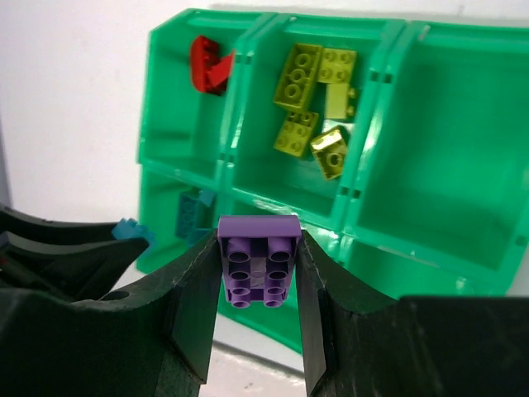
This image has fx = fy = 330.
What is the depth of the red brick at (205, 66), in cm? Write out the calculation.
True size ≈ 6.1 cm
Edges: (204, 36), (207, 92)
Size in the image = √((207 − 204)² + (92 − 36)²) = 56 px
Distance = focal length × true size / size in the image = 330 × 6.1 / 56 = 35.9 cm
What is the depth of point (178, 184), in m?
0.419
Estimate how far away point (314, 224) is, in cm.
27.4
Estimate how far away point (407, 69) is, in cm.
25.8
